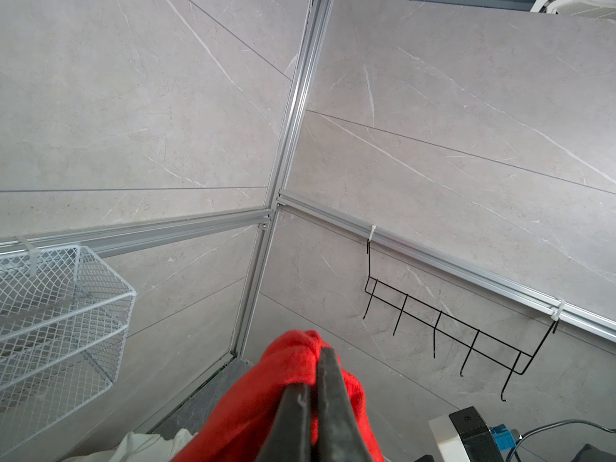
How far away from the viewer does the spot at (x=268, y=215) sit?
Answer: About 70.1 cm.
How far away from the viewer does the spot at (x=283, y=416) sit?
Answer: About 7.0 cm.
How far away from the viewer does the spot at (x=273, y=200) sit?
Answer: About 70.1 cm.
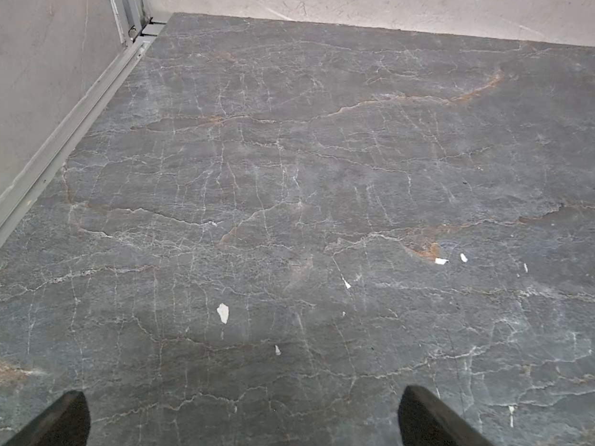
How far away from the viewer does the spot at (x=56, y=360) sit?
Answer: About 14.2 cm.
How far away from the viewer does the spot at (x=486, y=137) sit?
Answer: About 27.4 cm.
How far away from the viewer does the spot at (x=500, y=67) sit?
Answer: About 33.6 cm.
